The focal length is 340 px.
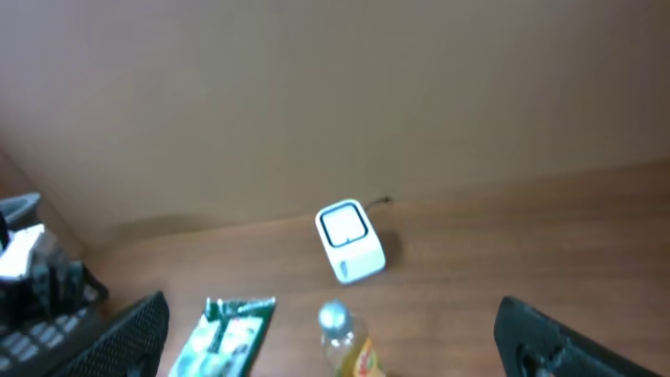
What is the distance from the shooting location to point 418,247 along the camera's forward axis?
60.4cm

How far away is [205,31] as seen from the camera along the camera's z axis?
60.7 centimetres

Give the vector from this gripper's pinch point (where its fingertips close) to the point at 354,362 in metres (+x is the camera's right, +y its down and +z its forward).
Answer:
(0.024, 0.148, 0.258)

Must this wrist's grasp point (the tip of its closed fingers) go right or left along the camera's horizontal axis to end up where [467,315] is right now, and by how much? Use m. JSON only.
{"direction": "right", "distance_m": 0.189}

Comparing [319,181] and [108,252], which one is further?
[108,252]

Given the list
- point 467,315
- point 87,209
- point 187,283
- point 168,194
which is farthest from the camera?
point 87,209

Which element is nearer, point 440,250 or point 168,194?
point 440,250

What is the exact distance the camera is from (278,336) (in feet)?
1.763

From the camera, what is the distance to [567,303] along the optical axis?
1.446 feet

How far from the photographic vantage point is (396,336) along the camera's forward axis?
0.476 meters

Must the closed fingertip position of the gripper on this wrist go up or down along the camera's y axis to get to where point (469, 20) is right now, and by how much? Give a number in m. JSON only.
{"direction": "up", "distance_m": 0.298}

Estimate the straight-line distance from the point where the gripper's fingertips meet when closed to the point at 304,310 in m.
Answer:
0.501

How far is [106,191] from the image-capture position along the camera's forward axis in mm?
880

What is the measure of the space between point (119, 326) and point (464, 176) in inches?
27.22

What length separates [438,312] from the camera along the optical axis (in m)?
0.486

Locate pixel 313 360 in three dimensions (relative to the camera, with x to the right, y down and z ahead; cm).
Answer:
(-2.6, 24.7, 48.2)

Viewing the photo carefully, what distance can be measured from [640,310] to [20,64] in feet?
3.765

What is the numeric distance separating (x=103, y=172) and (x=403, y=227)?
29.39 inches

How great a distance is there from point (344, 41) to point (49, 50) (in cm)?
60.1

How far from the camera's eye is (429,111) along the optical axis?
0.623 metres

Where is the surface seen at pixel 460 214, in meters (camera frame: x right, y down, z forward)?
(0.244, 0.050, 0.644)

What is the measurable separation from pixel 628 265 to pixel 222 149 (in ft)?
2.400

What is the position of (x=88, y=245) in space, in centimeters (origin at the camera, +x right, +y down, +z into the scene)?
(-73.8, 17.5, 102.0)

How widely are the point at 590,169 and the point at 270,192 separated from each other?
652mm

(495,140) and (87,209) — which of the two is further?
(87,209)

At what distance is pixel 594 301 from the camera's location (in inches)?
16.99

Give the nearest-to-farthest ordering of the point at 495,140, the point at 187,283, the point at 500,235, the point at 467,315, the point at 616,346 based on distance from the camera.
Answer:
1. the point at 616,346
2. the point at 467,315
3. the point at 500,235
4. the point at 495,140
5. the point at 187,283
